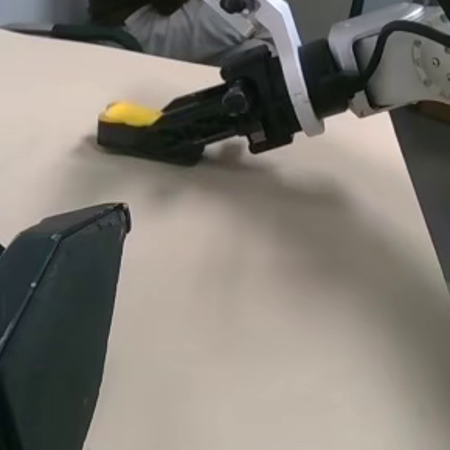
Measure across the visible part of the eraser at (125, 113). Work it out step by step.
Real size ≈ 3.8 cm
Edges: (102, 110), (159, 118)
Size in the image = √((159 - 102)² + (118 - 110)²) = 58 px
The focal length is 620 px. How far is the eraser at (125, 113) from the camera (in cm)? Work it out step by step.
Depth = focal length · real size / size in the image = 620 · 3.8 / 58 = 40.6 cm
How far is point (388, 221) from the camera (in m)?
0.39
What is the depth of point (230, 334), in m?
0.28
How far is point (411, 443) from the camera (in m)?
0.24
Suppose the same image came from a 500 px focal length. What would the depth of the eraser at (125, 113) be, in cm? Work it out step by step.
Depth = focal length · real size / size in the image = 500 · 3.8 / 58 = 32.8 cm
